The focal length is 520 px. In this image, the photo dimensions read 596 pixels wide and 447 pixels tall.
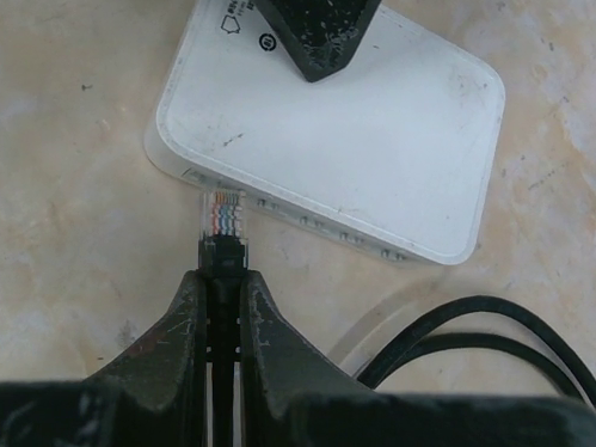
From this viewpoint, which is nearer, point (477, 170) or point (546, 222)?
point (477, 170)

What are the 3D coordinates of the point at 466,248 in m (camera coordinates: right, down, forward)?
(0.051, 0.007, 0.163)

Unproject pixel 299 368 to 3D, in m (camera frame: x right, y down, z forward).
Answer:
(0.000, 0.023, 0.082)

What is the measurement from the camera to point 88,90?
14.2 centimetres

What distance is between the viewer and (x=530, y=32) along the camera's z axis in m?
0.214

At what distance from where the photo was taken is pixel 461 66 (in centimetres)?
16.8

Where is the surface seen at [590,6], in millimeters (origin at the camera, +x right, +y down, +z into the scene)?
(124, -92, 230)

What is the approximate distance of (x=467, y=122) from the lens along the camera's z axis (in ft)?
0.550

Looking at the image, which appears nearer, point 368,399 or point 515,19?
point 368,399

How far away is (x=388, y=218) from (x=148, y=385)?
0.098 metres

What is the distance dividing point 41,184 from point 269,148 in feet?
0.208

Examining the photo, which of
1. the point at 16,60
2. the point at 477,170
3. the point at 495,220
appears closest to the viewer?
the point at 16,60

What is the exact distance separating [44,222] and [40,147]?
0.021 metres

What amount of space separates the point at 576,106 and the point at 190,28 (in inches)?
6.53

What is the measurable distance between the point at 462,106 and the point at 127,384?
0.136m

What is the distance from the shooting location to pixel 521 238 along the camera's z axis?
20.4 cm

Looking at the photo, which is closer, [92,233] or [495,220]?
[92,233]

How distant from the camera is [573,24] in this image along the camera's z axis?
0.225 meters

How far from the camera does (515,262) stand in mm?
201

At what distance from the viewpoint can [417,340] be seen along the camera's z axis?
17.9 centimetres

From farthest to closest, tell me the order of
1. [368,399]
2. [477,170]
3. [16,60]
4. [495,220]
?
[495,220] → [477,170] → [16,60] → [368,399]

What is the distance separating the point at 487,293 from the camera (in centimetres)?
19.5

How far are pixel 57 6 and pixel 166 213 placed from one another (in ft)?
0.221
